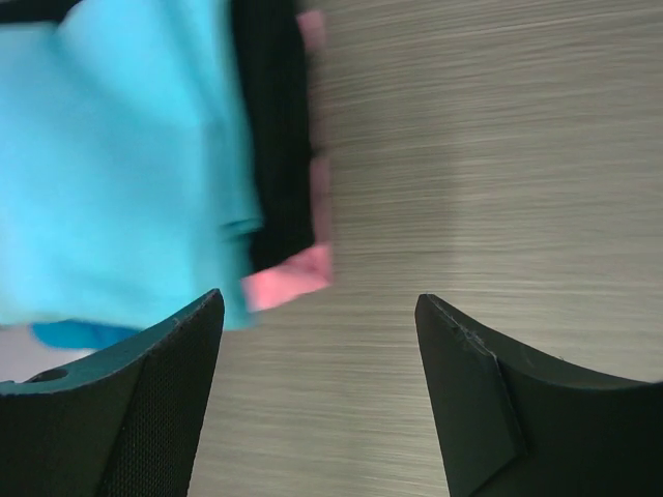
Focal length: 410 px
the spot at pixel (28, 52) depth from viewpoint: 214 mm.
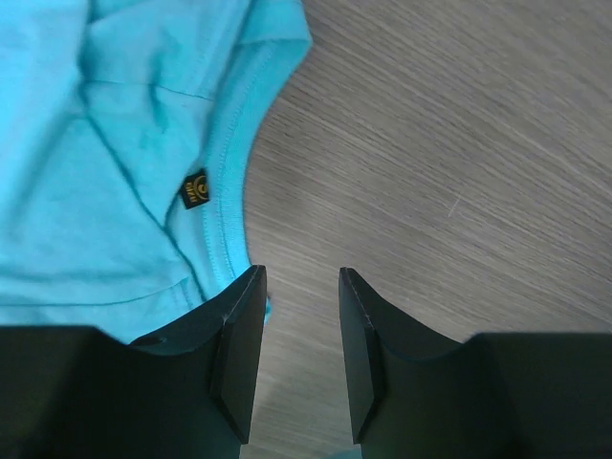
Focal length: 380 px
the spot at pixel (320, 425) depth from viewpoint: 270 mm.
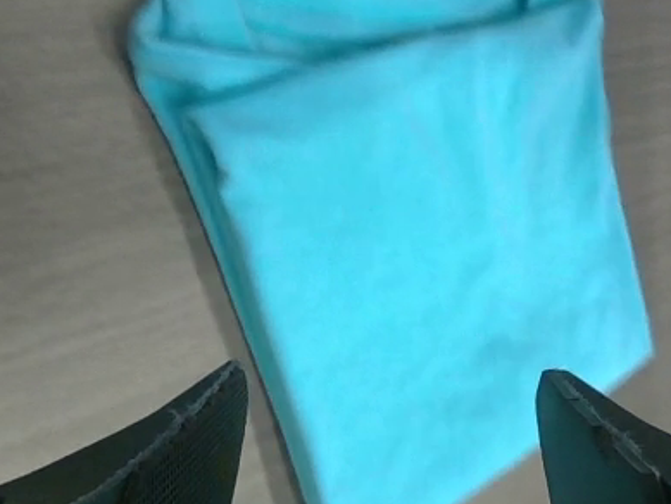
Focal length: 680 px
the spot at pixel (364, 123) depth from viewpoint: 256 mm.
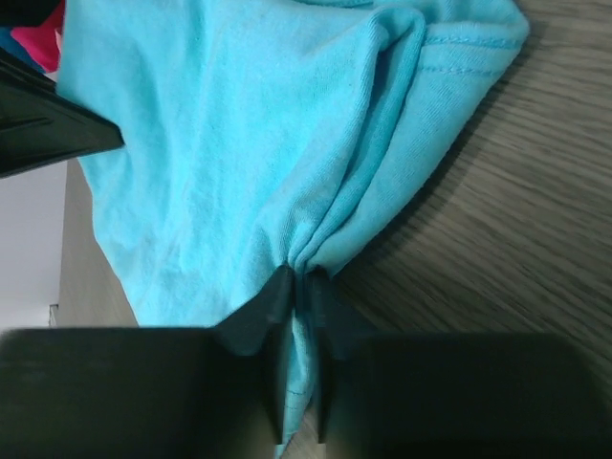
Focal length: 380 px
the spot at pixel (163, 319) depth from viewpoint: 213 mm.
